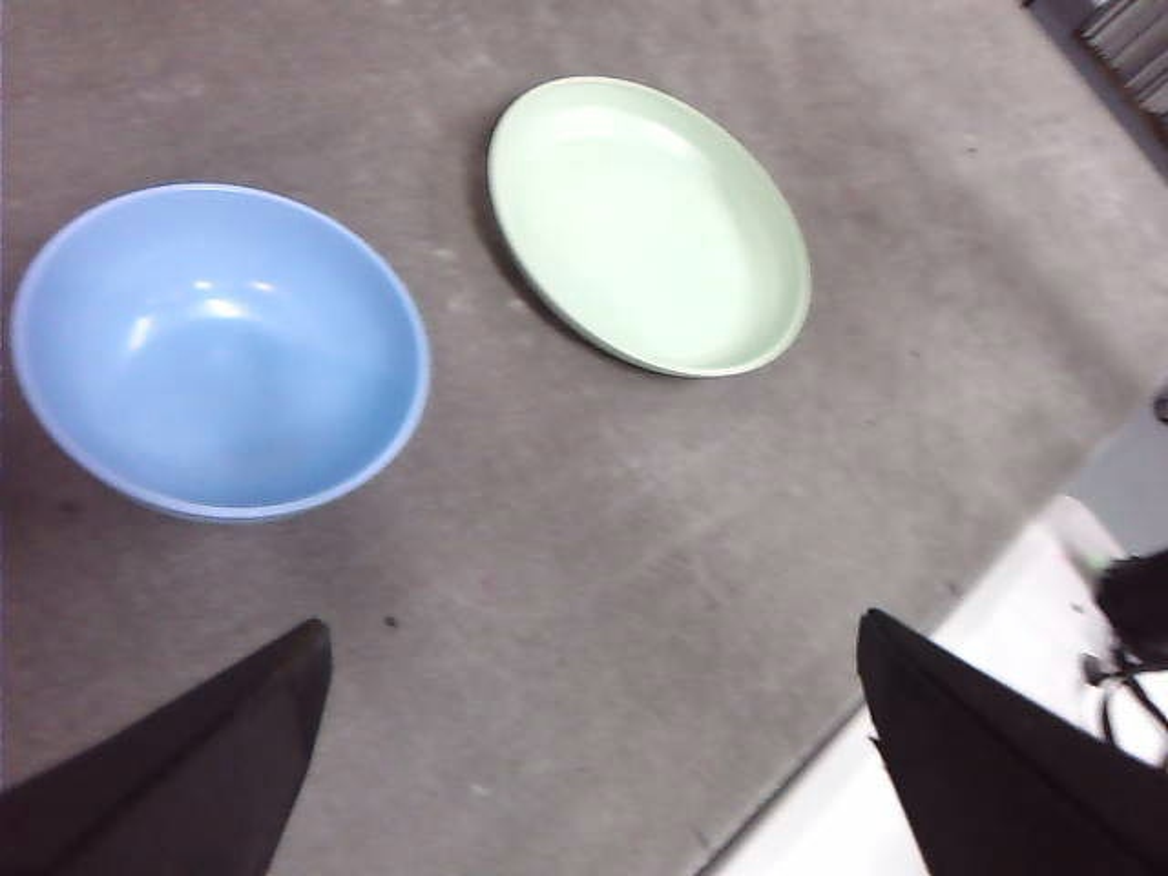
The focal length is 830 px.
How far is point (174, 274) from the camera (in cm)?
32.9
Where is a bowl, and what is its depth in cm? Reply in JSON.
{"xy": [221, 349], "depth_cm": 34.0}
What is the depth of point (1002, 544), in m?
0.510
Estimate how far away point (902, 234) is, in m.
0.605
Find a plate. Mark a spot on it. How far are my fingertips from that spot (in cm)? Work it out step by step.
Where the fingertips would meet: at (604, 638), depth ≈ 12.3 cm
Plate: at (648, 223), depth ≈ 49.1 cm
Forward = object depth - fingertip depth = 49.1 - 12.3 = 36.8 cm
Right of the fingertips ≈ 2.9 cm
Down from the fingertips ≈ -15.8 cm
Distance = √(forward² + right² + down²) = √(36.8² + 2.9² + (-15.8)²) = 40.2 cm
